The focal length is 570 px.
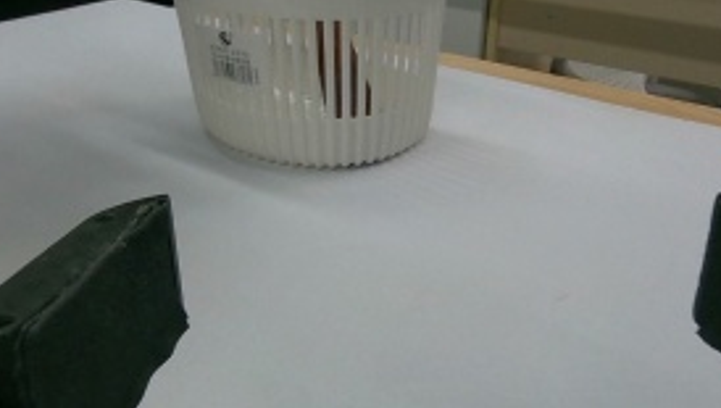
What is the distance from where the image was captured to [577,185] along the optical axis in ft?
0.98

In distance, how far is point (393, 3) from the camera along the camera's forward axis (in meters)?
0.27

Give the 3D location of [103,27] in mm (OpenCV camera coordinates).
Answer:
(-248, -171, 558)

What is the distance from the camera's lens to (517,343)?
0.666 feet

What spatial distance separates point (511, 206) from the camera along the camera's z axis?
281mm

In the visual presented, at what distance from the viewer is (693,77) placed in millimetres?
1276

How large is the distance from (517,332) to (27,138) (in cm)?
30.5

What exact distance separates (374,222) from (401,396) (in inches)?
3.96

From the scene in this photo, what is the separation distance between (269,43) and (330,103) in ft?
0.14

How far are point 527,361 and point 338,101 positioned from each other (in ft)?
0.52

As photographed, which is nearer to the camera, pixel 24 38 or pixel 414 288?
pixel 414 288

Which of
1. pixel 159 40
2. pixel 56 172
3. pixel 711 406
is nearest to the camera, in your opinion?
pixel 711 406

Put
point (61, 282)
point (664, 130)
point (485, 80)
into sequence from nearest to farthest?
point (61, 282)
point (664, 130)
point (485, 80)

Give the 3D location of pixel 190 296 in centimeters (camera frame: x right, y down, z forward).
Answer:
(-6.6, 3.6, 22.7)

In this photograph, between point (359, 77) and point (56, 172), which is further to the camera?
point (56, 172)

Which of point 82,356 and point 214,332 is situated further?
point 214,332

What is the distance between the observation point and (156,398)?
0.18 m

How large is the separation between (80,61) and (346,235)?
33.1 cm

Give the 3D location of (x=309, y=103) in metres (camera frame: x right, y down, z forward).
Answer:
(-0.026, -0.051, 0.289)

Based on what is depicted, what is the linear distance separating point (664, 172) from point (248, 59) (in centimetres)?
23.2

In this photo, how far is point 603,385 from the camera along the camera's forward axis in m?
0.19

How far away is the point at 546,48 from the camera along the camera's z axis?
1.45m

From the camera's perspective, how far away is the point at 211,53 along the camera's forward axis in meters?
0.30
